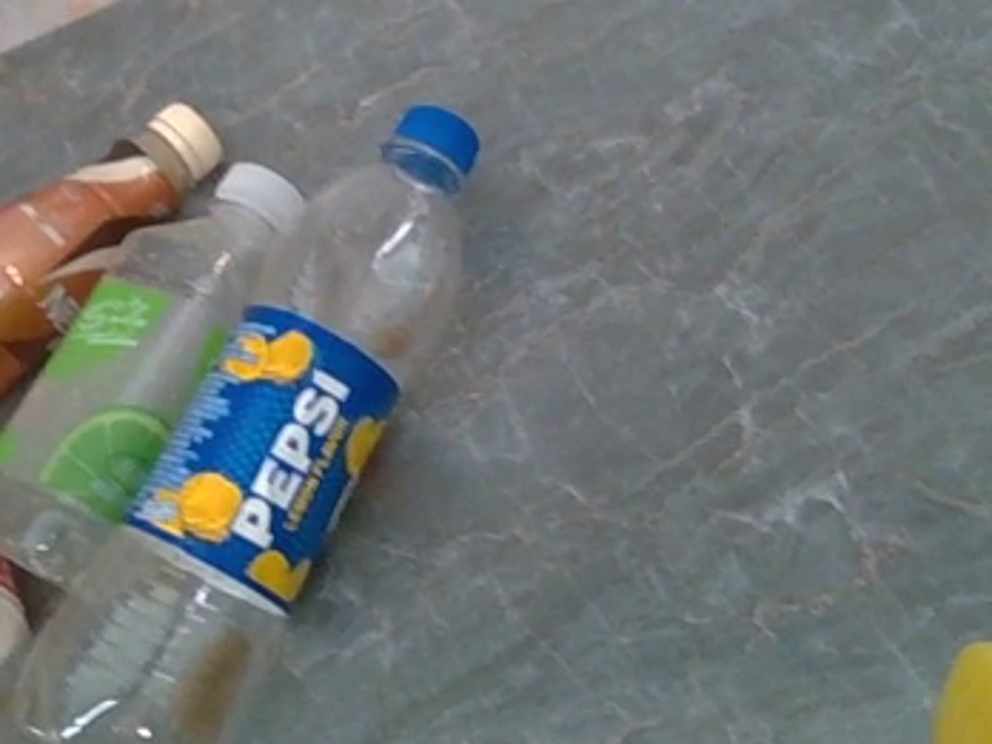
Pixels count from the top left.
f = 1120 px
Which direction, right or left, is a sideways-moving arm going if it passes over the Pepsi bottle @ (266, 463) before the brown bottle @ (9, 275)? Answer in JSON.
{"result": "left"}

If a detector's box for the brown bottle @ (9, 275) landed squarely on the Pepsi bottle @ (266, 463), is the box displaced to the right or left of where it belongs? Answer in JSON.
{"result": "right"}

Of the right or left border of the picture, which does the green-label bottle @ (124, 389) sit nearer to? Answer in JSON.
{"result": "left"}

